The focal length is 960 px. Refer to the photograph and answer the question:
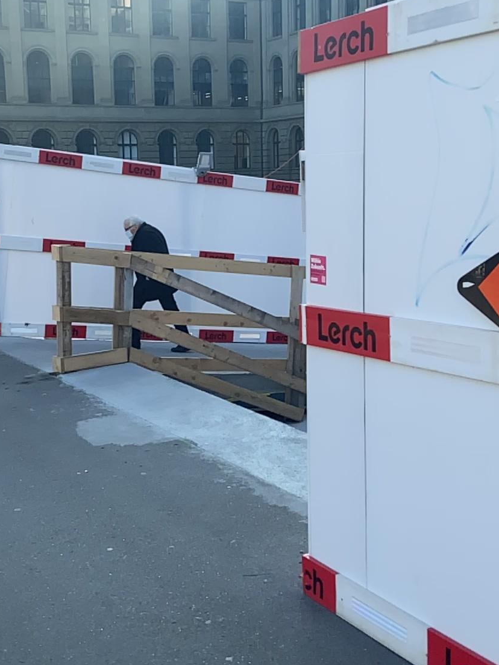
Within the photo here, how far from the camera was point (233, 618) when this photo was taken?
349cm

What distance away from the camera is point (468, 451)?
2.86 m

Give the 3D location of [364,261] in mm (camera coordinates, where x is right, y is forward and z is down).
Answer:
(386, 3218, -239)

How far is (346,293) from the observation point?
3295mm

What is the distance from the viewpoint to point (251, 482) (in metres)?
5.00

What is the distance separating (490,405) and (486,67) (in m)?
0.95

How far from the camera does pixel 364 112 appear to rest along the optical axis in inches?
123

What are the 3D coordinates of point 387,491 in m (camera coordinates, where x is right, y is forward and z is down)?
(0.46, 3.22, 0.53)

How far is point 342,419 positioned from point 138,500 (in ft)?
5.70

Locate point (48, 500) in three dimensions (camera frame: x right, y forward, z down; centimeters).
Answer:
(-100, 477, 83)

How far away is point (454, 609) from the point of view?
2972 mm

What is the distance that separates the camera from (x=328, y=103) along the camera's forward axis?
3266 mm

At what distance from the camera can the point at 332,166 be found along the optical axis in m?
3.30

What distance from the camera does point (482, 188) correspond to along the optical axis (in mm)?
2693
